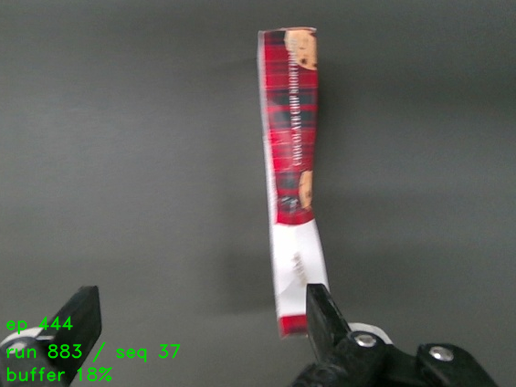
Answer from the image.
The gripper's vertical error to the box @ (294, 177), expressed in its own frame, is 0.03 m up.
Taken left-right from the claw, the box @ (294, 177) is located 0.07 m to the right.
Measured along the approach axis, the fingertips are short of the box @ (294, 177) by 0.11 m.
